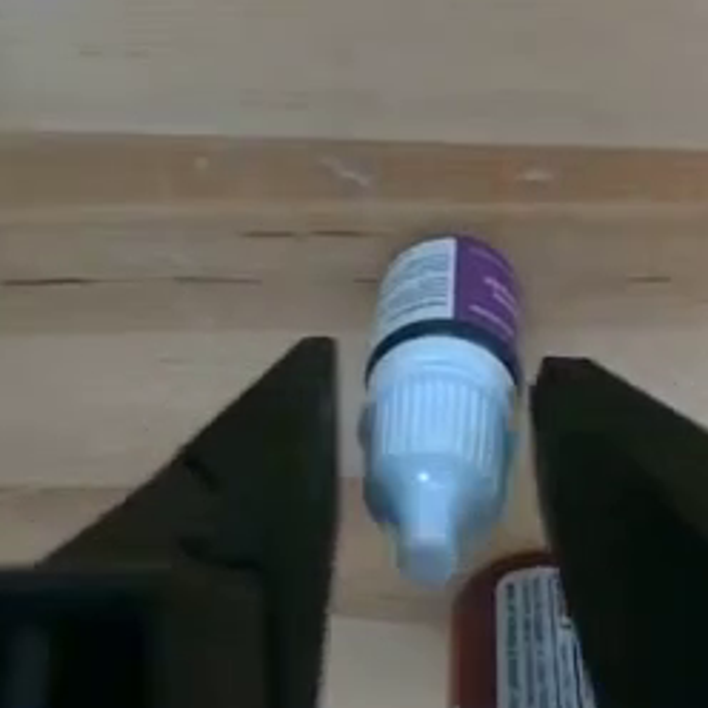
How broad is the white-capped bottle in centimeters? 1.6
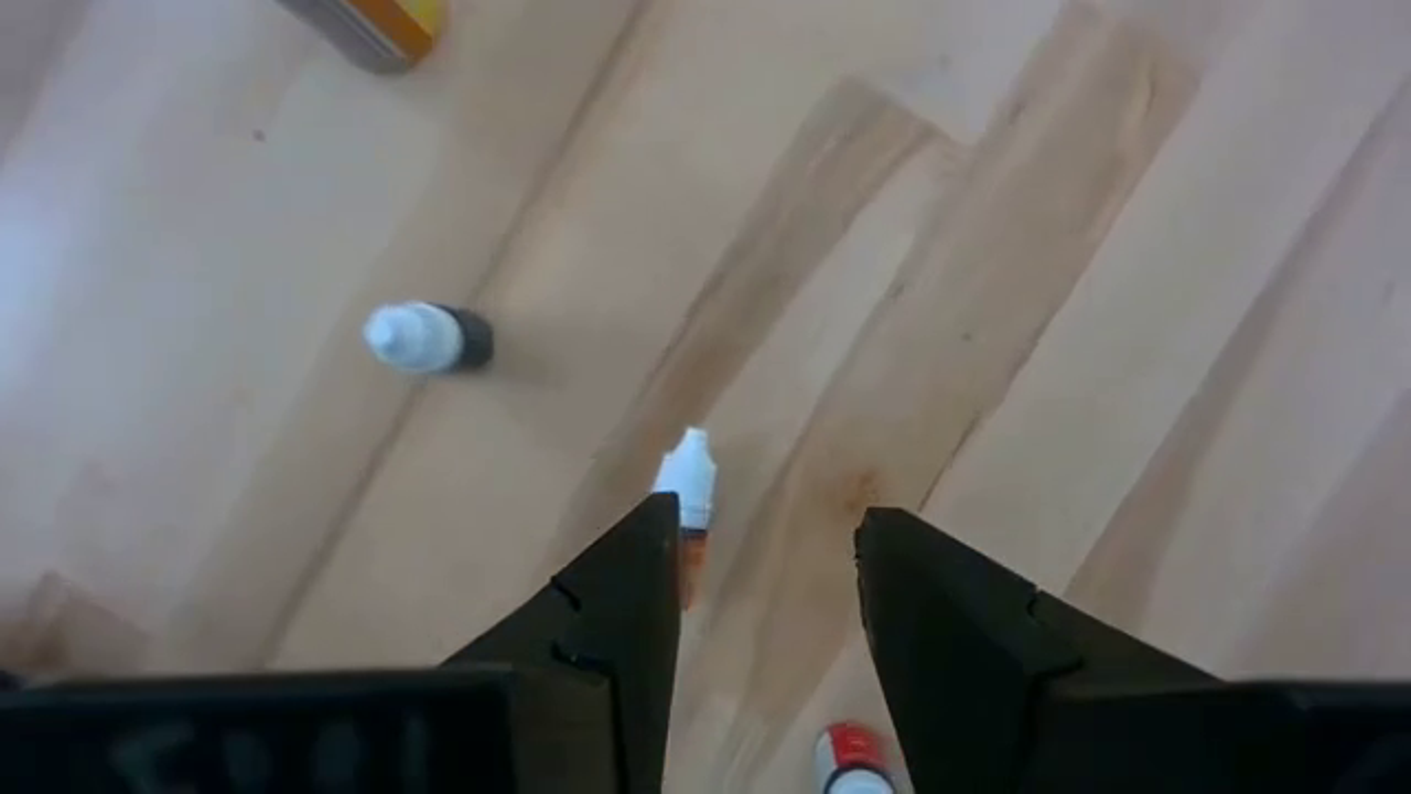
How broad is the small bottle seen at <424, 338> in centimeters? 1.7
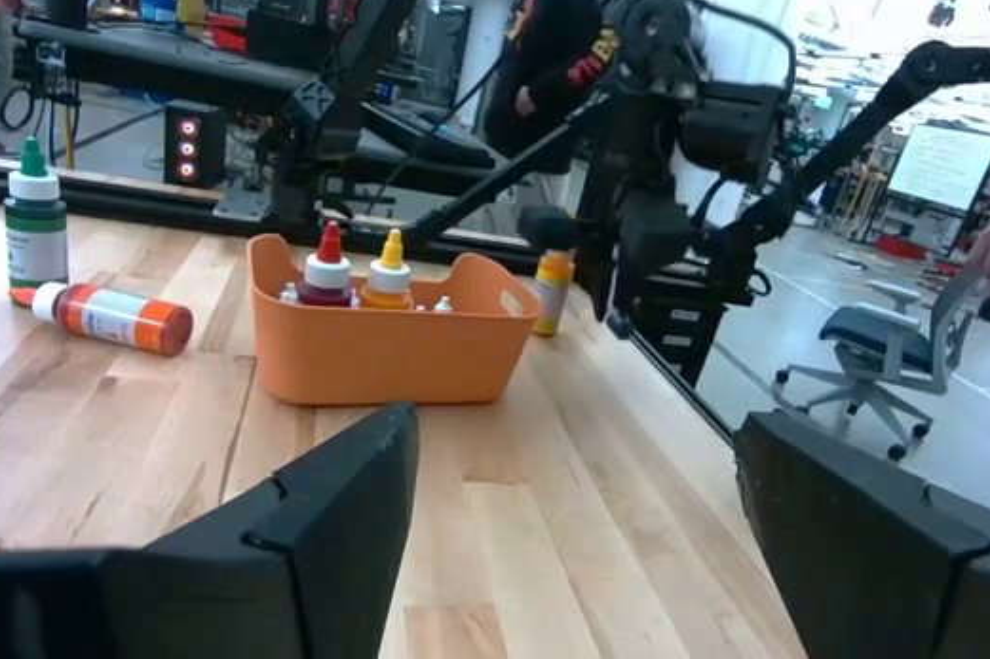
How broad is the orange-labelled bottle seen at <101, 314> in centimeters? 3.4
